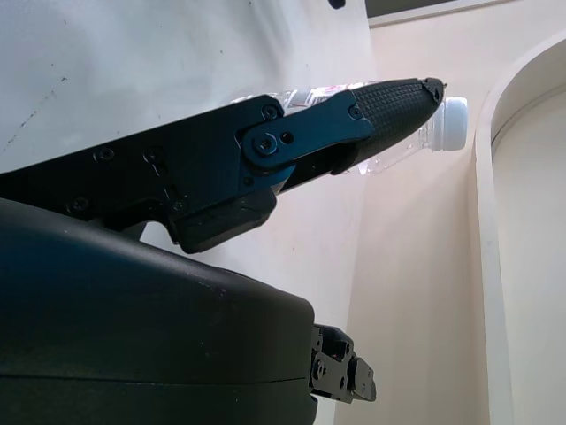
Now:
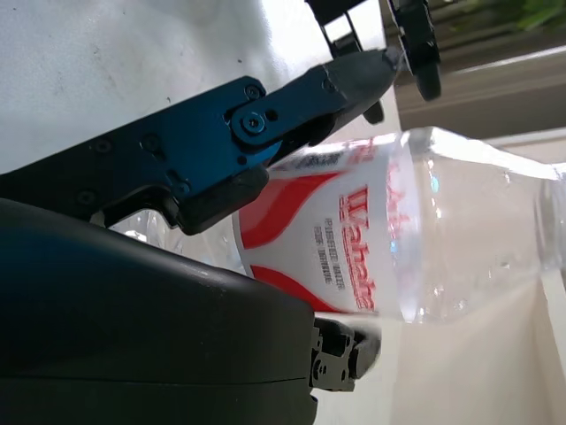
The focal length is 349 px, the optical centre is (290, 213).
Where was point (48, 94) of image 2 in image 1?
[189, 74]
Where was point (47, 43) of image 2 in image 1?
[184, 45]
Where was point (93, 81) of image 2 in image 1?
[201, 58]
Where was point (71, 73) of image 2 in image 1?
[194, 58]
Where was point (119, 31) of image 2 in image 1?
[204, 19]
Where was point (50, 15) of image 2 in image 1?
[182, 27]
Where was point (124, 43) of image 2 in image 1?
[207, 26]
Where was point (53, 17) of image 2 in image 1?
[183, 27]
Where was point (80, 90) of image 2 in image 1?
[198, 66]
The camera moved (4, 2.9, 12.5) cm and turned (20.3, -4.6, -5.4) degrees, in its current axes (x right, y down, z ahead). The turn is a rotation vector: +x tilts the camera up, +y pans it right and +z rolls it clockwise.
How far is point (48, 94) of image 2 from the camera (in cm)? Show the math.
Same point in image 1: (189, 74)
Lens distortion: small
Corrected for the turn = (189, 74) rotated by (-20.3, 4.6, 5.4) degrees = (232, 199)
Shift in x = 232 − 48 = 184 px
Pixels from centre = 232 − 290 = -58 px
Depth = (focal length × move right − pixels from centre × move ahead) / shift = (349 × 4 − (-58) × 12.5) / 184 = (1396 − (-725)) / 184 = 2121 / 184 = 11.5 cm
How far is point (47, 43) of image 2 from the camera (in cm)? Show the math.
Same point in image 1: (184, 45)
Lens distortion: small
Corrected for the turn = (184, 45) rotated by (-20.3, 4.6, 5.4) degrees = (232, 175)
Shift in x = 232 − 47 = 185 px
Pixels from centre = 232 − 290 = -58 px
Depth = (focal length × move right − pixels from centre × move ahead) / shift = (349 × 4 − (-58) × 12.5) / 185 = (1396 − (-725)) / 185 = 2121 / 185 = 11.5 cm
